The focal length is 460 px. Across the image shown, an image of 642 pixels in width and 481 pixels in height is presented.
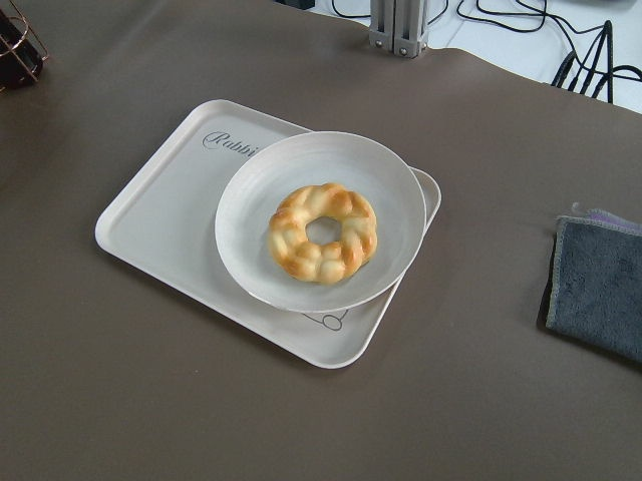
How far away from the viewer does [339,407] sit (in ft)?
1.233

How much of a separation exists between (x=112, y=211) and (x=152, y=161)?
0.071 metres

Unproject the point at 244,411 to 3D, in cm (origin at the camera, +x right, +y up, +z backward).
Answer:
(-6.4, -14.2, -38.2)

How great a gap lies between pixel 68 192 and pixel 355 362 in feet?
1.218

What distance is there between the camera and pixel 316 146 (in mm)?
486

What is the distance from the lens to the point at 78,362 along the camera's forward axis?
0.418 meters

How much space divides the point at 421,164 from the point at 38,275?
16.07 inches

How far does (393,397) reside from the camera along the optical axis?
1.232 ft

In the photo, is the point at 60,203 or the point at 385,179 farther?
the point at 60,203

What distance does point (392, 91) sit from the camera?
54.0cm

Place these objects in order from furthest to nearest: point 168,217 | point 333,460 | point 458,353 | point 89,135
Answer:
1. point 89,135
2. point 168,217
3. point 458,353
4. point 333,460

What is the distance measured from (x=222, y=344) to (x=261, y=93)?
1.017 feet

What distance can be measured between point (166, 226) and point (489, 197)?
328 millimetres

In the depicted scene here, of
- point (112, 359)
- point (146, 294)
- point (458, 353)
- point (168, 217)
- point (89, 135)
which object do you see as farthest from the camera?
point (89, 135)

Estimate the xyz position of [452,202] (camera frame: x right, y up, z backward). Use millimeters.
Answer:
(129, 36, -459)

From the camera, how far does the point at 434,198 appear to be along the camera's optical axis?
0.454m

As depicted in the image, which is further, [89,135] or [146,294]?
[89,135]

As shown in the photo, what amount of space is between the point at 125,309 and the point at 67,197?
6.53 inches

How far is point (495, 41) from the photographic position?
713 millimetres

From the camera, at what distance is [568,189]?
1.486ft

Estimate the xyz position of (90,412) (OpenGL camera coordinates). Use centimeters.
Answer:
(-19.8, -14.8, -39.5)

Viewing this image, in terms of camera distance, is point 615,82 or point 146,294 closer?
point 146,294

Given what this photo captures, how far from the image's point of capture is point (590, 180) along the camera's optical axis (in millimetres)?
456
